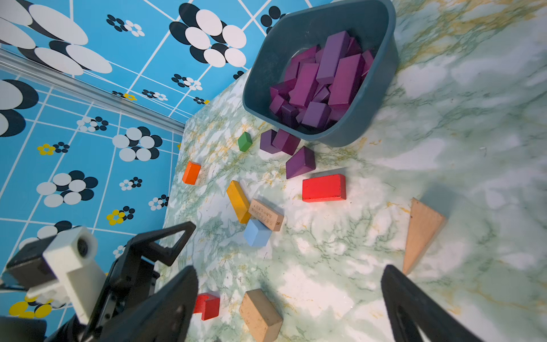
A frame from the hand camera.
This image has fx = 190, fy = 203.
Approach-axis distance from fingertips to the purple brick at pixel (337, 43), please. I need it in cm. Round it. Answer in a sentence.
To be level with the purple brick at pixel (337, 43), the gripper must still advance 23 centimetres.
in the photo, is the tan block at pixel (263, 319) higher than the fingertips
No.
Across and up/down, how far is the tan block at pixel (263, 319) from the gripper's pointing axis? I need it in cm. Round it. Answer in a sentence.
To center the tan block at pixel (263, 319) on the tool axis, the gripper moves 3 centimetres left and 19 centimetres down.
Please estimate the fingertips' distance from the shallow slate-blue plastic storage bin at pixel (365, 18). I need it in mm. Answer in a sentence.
Measured at the fingertips, my distance to the shallow slate-blue plastic storage bin at pixel (365, 18) is 275 millimetres.
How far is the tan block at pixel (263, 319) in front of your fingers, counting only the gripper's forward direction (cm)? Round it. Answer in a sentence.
Counting only the direction the gripper points, the tan block at pixel (263, 319) is ahead of the jaw tips by 8 centimetres.
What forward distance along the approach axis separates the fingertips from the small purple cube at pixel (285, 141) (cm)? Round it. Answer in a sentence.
Along the tool axis, the small purple cube at pixel (285, 141) sits beyond the tool tip by 22 centimetres.
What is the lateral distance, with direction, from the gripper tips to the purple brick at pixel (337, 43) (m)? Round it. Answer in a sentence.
To be in line with the purple brick at pixel (337, 43), the fingertips should slide 0.07 metres right.
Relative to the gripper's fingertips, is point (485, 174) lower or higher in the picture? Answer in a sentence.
Point (485, 174) is higher in the picture.
